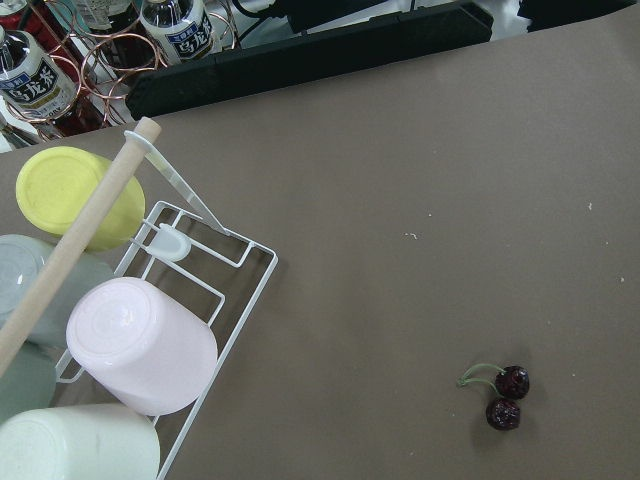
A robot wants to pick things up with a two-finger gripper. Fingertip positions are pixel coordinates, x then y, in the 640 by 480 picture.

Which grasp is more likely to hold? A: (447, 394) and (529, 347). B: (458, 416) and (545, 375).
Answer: B

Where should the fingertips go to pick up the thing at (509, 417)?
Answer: [[475, 386], [532, 409]]

